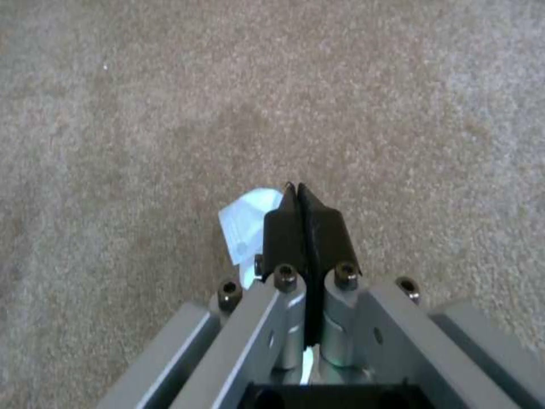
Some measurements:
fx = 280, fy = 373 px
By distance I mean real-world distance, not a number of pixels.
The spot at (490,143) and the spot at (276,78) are 0.205 meters apart.
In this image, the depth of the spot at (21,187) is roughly 0.273 meters.
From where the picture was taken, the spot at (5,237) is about 0.253 meters away.
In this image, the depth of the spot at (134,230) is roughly 0.239 meters.
